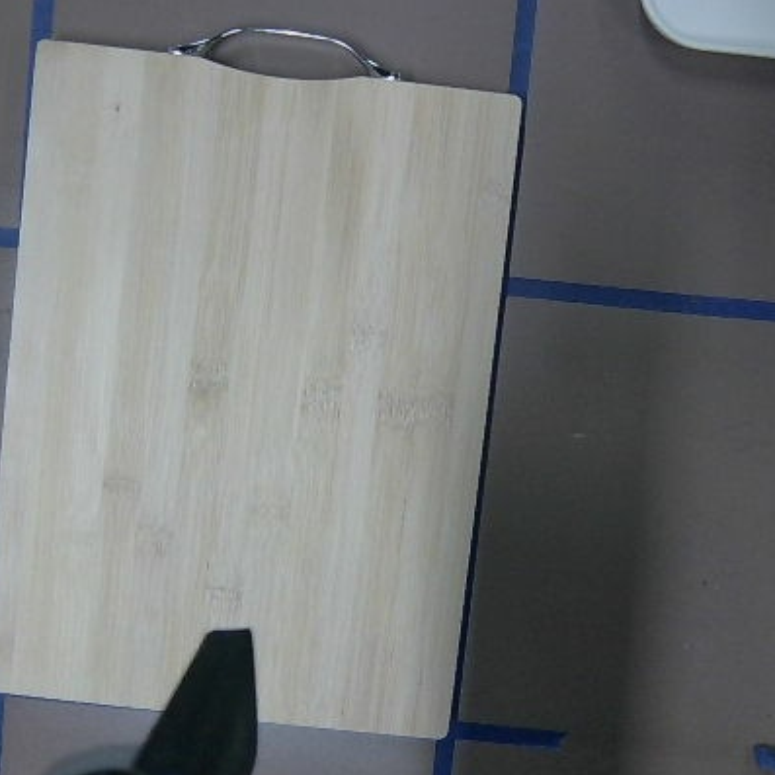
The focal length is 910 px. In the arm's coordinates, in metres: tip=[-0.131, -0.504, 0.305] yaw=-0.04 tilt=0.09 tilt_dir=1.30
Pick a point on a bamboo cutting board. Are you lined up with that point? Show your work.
Bamboo cutting board: at (262, 256)
Spot straight below the gripper: (470, 424)
Gap right in the image ≈ -0.103 m
Gap up in the image ≈ 0.087 m
Image right, in the arm's axes = (cos(yaw), sin(yaw)) = (cos(-0.04), sin(-0.04)) = (0.999, -0.040)
Image up, in the arm's axes = (-sin(yaw), cos(yaw)) = (0.040, 0.999)
Move = gap right × image right + gap up × image up = -0.103 × (0.999, -0.040) + 0.087 × (0.040, 0.999) = (-0.099, 0.091) m
New position = tip + move = (-0.131, -0.504) + (-0.099, 0.091) = (-0.230, -0.413) m
Length of the move = √((-0.099)² + 0.091²) = 0.134 m
Lined up (within 0.02 m)? 0.134 ≥ 0.02, so no
